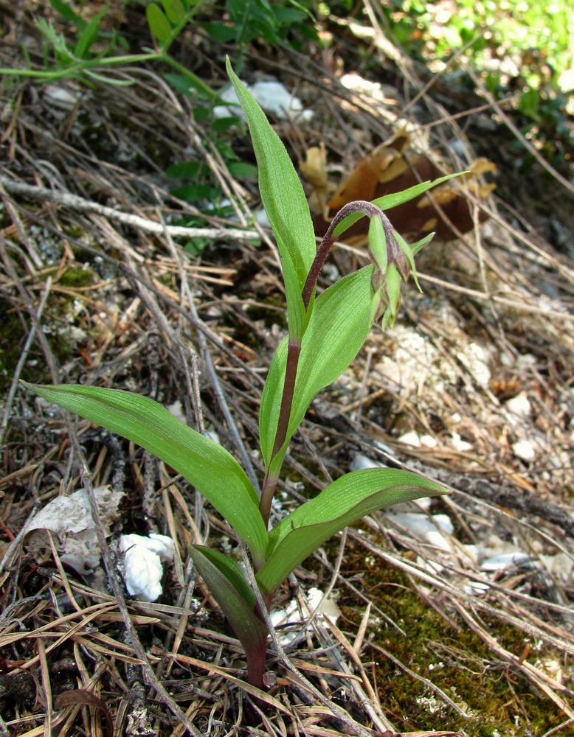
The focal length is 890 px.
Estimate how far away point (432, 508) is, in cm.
33.6
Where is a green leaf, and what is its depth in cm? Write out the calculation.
Location: (282, 202)
Opposite edges: (229, 60), (299, 337)
Size in pixels = √((299 − 229)² + (337 − 60)²) = 286 px
Real size ≈ 7.2 cm
Depth = focal length × real size / size in pixels = 890 × 7.2 / 286 = 22.4 cm
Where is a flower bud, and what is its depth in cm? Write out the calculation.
Location: (389, 265)
Opposite edges: (384, 214), (391, 326)
Size in pixels = √((391 − 384)² + (326 − 214)²) = 112 px
Real size ≈ 2.6 cm
Depth = focal length × real size / size in pixels = 890 × 2.6 / 112 = 20.7 cm
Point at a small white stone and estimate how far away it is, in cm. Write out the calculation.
Location: (145, 564)
Opposite edges: (142, 601), (150, 534)
Size in pixels = √((150 − 142)² + (601 − 534)²) = 67 px
Real size ≈ 2.0 cm
Depth = focal length × real size / size in pixels = 890 × 2.0 / 67 = 26.6 cm
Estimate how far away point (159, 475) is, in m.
0.296
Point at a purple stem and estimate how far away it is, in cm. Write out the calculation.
Location: (296, 346)
Opposite edges: (265, 525), (350, 202)
Size in pixels = √((350 − 265)² + (525 − 202)²) = 334 px
Real size ≈ 8.5 cm
Depth = focal length × real size / size in pixels = 890 × 8.5 / 334 = 22.6 cm
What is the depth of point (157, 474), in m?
0.296
